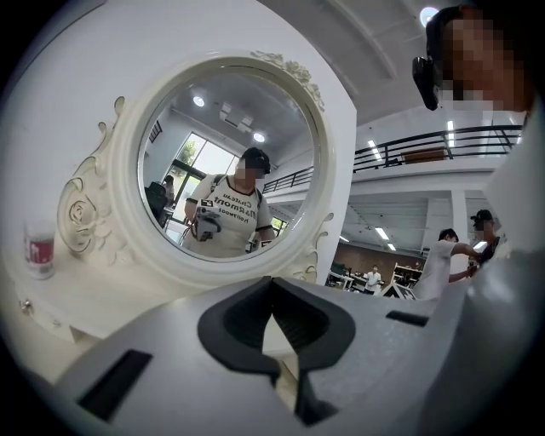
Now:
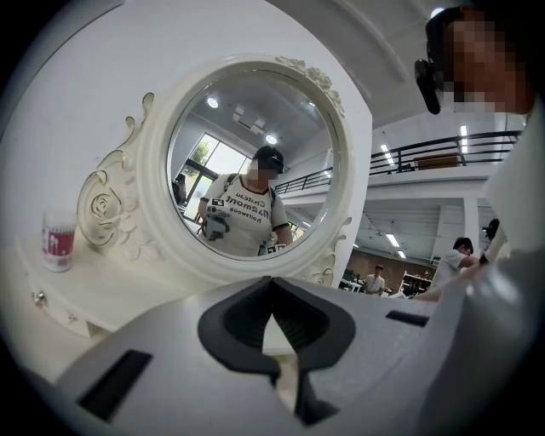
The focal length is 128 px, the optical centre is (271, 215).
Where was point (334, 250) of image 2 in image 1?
[316, 247]
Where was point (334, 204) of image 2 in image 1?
[313, 201]
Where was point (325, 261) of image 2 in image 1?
[307, 258]
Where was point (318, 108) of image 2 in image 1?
[297, 103]
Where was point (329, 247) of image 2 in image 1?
[311, 244]
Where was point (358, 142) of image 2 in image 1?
[340, 137]
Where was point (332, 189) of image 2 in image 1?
[312, 186]
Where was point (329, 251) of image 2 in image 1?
[311, 249]
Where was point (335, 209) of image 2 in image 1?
[315, 205]
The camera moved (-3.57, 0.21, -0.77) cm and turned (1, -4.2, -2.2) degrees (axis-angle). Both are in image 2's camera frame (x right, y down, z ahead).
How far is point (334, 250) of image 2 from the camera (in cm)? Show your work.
Same point in image 1: (316, 247)
Lens distortion: small
With the camera's turn undone = (316, 247) rotated by (-1, 4.2, 2.2) degrees = (326, 252)
Shift in x = 326 - 334 = -8 px, too small to triangulate
Depth ≈ 36.0 cm
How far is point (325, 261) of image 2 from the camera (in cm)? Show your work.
Same point in image 1: (307, 258)
Lens distortion: small
With the camera's turn undone = (307, 258) rotated by (-1, 4.2, 2.2) degrees = (316, 263)
Shift in x = 316 - 325 = -9 px, too small to triangulate
Depth ≈ 34.3 cm
